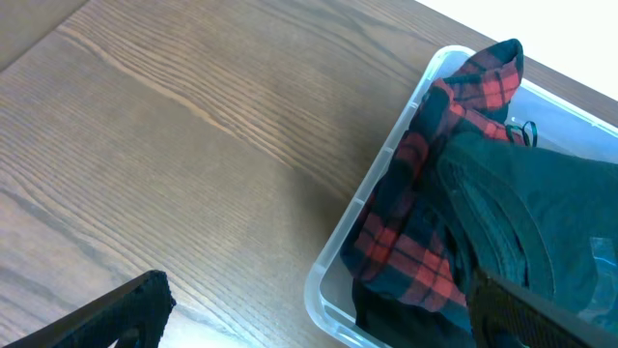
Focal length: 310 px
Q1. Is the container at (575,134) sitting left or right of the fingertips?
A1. right

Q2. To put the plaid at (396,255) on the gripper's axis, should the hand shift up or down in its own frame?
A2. down

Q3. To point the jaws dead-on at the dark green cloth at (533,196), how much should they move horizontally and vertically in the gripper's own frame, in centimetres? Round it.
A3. right 15 cm, then down 4 cm

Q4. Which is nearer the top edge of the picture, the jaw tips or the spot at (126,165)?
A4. the spot at (126,165)

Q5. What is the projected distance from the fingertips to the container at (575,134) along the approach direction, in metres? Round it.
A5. 0.21 m

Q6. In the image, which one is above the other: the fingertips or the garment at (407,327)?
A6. the fingertips

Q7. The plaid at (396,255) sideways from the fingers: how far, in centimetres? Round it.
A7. right 7 cm

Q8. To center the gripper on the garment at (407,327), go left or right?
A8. right

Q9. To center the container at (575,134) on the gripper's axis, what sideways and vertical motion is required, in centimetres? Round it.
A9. right 25 cm, then down 2 cm

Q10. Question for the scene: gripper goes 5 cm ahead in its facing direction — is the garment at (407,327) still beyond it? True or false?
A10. true

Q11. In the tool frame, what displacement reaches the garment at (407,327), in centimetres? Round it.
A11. right 8 cm, then down 15 cm, then forward 10 cm

